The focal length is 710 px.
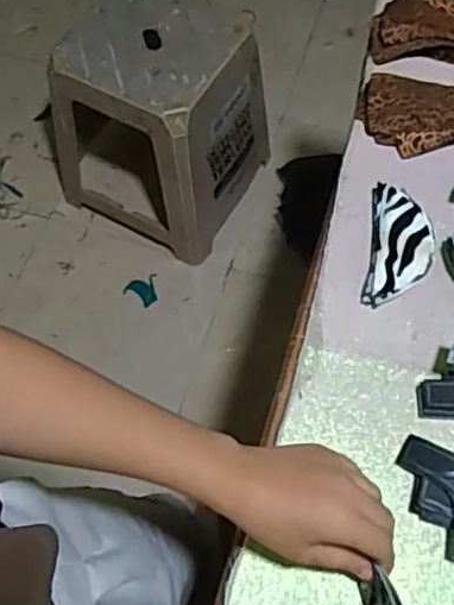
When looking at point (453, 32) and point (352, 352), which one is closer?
point (352, 352)

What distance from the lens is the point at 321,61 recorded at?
164.8 centimetres

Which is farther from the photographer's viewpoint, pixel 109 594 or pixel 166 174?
pixel 166 174

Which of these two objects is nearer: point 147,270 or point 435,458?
point 435,458

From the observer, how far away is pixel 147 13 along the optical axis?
121.2cm

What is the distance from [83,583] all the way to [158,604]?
0.112 m

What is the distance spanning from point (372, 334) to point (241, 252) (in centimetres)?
84.3

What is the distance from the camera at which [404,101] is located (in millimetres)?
662

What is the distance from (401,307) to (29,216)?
1.047 meters

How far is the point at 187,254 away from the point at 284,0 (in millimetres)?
739

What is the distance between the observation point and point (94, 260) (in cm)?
142.3

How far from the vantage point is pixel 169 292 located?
1.390 metres

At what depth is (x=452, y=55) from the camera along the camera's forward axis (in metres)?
0.694

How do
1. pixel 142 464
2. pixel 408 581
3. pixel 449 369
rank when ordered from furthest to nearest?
pixel 449 369 → pixel 408 581 → pixel 142 464

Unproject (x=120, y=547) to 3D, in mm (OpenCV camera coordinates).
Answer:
(-82, 187, 569)

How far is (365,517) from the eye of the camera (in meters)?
0.468

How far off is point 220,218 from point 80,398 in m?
0.938

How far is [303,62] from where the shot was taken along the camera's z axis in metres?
1.657

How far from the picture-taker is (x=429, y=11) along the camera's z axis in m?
0.689

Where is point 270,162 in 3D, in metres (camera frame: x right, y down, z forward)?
(0.093, -0.305, 1.506)

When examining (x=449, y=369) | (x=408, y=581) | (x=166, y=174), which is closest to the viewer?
(x=408, y=581)

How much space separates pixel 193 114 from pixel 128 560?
29.46 inches

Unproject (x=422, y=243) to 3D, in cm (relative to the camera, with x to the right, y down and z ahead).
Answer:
(16.6, -5.2, 59.6)
